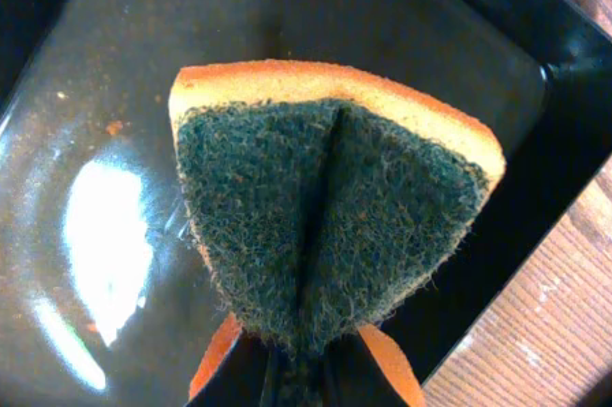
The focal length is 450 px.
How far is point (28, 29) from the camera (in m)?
0.14
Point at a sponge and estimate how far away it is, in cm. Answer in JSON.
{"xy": [340, 172], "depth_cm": 7.4}
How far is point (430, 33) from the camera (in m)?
0.17
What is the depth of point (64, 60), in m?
0.16
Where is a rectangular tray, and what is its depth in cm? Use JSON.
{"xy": [37, 126], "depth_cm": 16.2}
